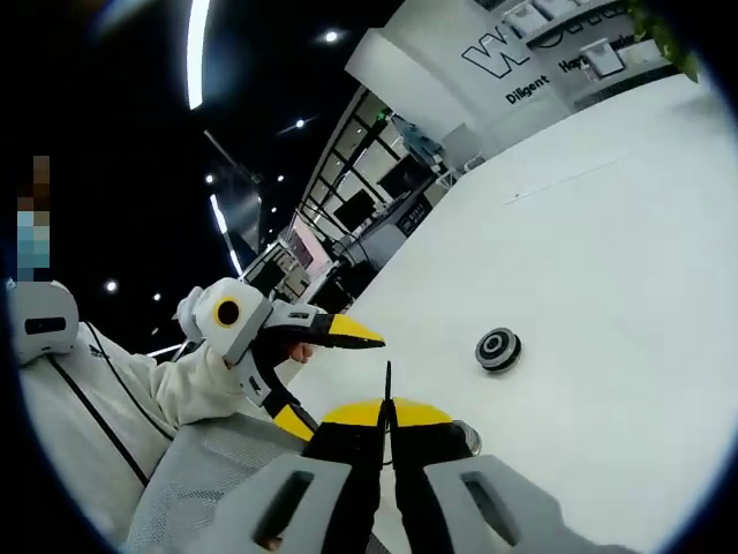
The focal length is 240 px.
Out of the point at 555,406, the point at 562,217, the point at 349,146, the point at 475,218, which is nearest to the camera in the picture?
the point at 555,406

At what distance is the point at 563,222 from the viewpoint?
0.265 metres

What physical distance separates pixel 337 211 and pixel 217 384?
2736mm

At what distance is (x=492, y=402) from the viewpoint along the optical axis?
17.6 cm

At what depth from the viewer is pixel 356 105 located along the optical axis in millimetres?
3062

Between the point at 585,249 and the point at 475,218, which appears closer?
the point at 585,249

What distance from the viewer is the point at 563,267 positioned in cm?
21.7

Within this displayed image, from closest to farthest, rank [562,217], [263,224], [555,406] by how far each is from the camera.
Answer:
[555,406], [562,217], [263,224]

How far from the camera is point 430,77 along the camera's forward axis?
1694mm

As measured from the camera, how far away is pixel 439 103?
185.3cm

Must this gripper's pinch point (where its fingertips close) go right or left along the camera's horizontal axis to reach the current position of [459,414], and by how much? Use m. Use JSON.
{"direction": "right", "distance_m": 0.068}

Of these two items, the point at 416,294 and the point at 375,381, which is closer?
the point at 375,381

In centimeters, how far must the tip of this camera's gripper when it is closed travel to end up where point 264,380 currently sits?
12.7

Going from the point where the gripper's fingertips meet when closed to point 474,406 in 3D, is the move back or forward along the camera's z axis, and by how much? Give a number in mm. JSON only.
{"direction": "forward", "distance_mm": 62}

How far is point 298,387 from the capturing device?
0.548 meters

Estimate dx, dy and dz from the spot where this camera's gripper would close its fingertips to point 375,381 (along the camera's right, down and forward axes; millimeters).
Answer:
(-12, 81, 212)

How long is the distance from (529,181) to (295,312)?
0.533 meters

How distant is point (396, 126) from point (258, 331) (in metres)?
2.581

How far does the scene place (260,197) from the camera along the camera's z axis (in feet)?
2.052

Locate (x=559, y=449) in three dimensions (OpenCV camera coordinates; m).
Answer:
(0.117, 0.109, 0.099)

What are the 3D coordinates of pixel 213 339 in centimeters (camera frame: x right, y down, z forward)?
(-15.3, 5.2, 18.3)

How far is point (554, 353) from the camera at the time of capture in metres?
0.161

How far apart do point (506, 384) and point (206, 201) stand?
4.013 meters

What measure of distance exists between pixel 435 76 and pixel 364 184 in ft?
9.158

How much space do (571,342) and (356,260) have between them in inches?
109.23

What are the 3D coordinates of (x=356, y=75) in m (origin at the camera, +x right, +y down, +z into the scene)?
(-0.269, -2.352, 2.017)

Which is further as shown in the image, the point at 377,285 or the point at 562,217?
the point at 377,285
